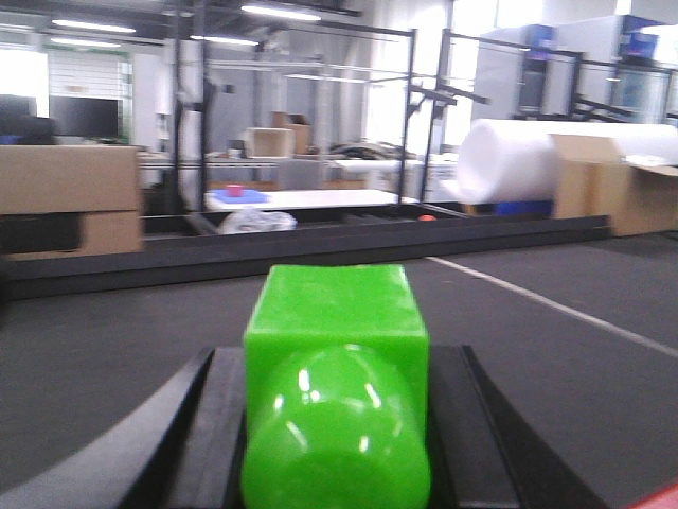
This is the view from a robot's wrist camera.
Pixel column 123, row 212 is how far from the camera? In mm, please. 1050
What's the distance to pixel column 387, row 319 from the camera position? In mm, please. 105
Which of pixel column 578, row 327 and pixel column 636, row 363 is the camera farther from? pixel column 578, row 327
